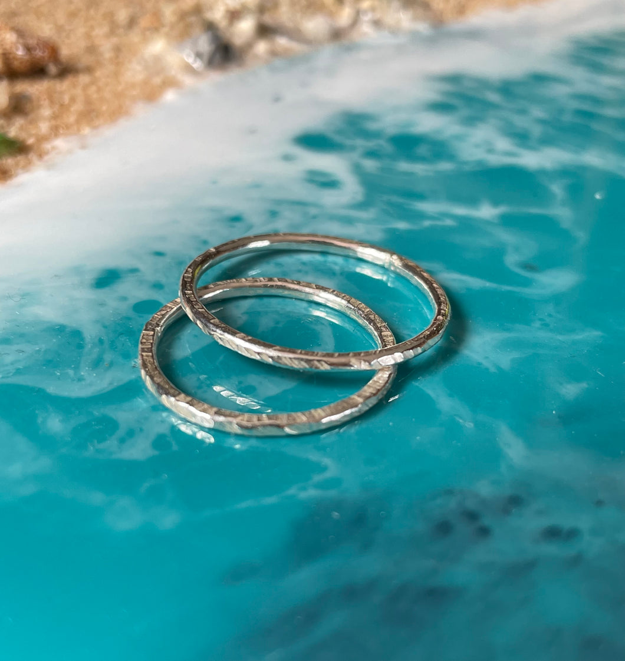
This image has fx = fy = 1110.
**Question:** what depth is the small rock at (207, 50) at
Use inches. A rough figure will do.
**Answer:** It's about 5 inches away.

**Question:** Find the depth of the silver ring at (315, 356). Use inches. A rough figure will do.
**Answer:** It's roughly 3 inches from the lens.

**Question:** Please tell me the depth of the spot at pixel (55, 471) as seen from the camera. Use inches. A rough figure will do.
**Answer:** Roughly 3 inches.

